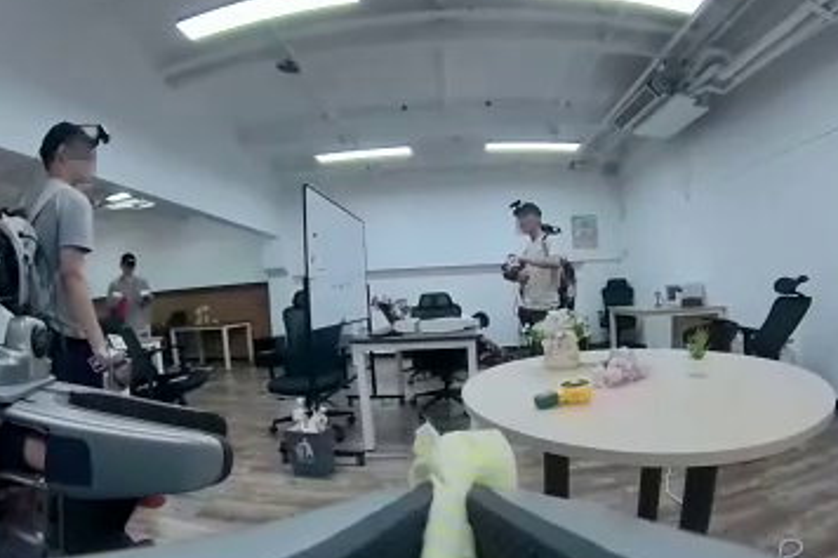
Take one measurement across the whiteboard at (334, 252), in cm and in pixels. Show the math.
Real size ≈ 91.0 cm
Edge pixels: (332, 202), (338, 324)
Size in pixels = √((338 - 332)² + (324 - 202)²) = 122 px
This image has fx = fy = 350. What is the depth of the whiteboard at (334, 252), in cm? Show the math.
Distance from the camera = focal length · real size / size in pixels = 350 · 91.0 / 122 = 261.1 cm
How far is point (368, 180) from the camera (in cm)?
547.4
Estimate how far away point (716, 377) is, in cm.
84.1
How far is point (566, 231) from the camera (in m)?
5.68
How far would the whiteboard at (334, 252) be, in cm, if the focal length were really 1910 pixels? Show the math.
Distance from the camera = focal length · real size / size in pixels = 1910 · 91.0 / 122 = 1424.7 cm
